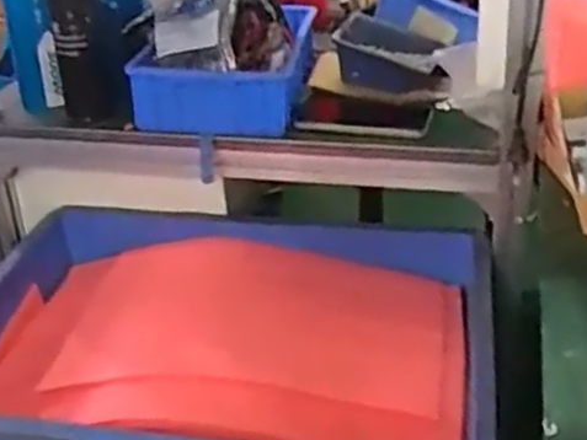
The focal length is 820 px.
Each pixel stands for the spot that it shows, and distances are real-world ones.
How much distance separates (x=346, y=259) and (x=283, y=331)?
0.521ft

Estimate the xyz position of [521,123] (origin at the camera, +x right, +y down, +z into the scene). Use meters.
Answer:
(0.254, -0.108, 0.915)

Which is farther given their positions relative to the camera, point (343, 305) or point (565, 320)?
point (343, 305)

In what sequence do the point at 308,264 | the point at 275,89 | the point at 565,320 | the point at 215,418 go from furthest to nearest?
the point at 308,264 > the point at 275,89 > the point at 215,418 > the point at 565,320

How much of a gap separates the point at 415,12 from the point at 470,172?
0.283 meters

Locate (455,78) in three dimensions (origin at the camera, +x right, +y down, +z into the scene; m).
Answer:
(0.208, -0.182, 1.045)

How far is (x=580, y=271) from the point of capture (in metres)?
0.760

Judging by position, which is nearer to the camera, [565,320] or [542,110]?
[565,320]

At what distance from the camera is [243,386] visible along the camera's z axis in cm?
86.9

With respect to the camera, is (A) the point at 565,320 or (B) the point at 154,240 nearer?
(A) the point at 565,320

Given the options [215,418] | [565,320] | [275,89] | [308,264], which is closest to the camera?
[565,320]

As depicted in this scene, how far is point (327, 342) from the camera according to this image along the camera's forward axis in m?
0.944

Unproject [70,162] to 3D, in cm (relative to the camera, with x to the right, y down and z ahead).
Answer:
(-30.0, -7.7, 110.4)

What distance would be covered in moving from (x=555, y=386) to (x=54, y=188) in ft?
2.694

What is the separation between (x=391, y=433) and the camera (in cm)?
80.8

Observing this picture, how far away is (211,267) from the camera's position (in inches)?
43.10

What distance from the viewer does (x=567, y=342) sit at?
0.670 meters

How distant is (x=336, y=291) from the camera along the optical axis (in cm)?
102.5

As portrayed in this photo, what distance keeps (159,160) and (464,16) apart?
464mm

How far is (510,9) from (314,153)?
0.296 metres

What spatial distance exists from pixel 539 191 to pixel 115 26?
588 mm

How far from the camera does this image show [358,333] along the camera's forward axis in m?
0.957

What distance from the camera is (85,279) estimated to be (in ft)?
3.725
